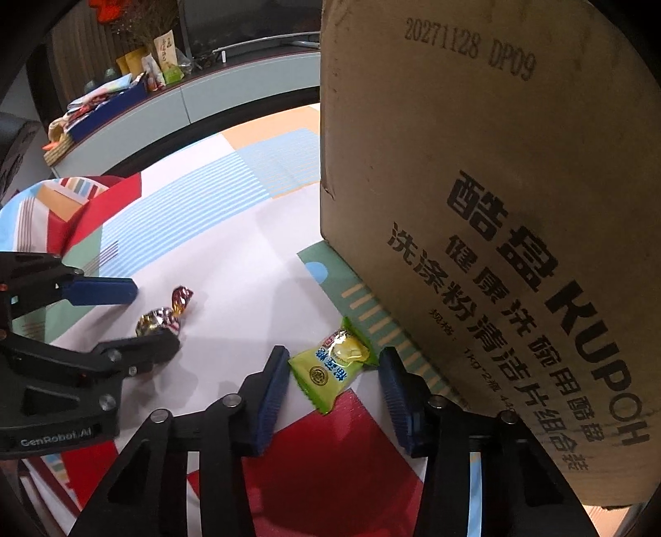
Tell me how far into the scene the spot at pixel (303, 91) sits, measured from the camera. Report lengths in centimetres. Number only. 96.0
Tell me how far into the scene the spot at pixel (172, 155) sits, measured from the camera. Report lengths in centimetres. Number only. 23.4
Tell me how far into the scene the spot at pixel (357, 413) sits, measured from the camera. Report lengths in centimetres. Number only. 11.1
Tell me how far into the scene the spot at pixel (395, 227) sits, measured from the camera. Report lengths in centimetres. Number only. 8.9
Tell me how far into the scene the spot at pixel (354, 483) sits, measured from the camera. Report lengths in centimetres. Number only. 9.3
